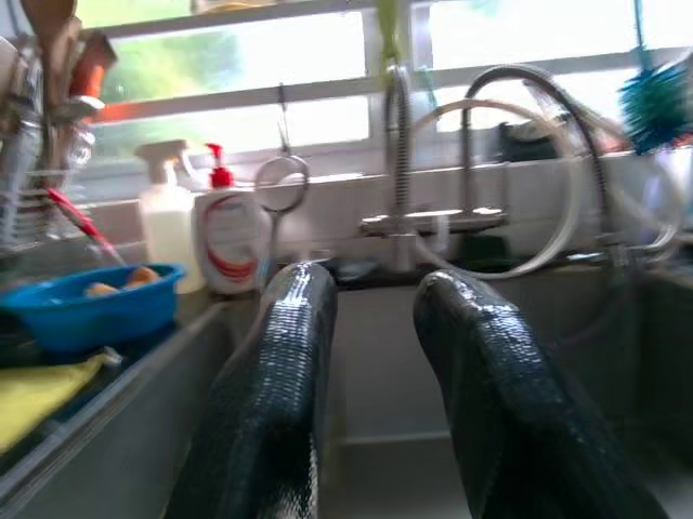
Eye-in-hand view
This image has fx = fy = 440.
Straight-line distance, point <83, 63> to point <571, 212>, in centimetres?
64.2
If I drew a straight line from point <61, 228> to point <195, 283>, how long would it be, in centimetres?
17.2
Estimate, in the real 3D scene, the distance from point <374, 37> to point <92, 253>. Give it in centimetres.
47.5
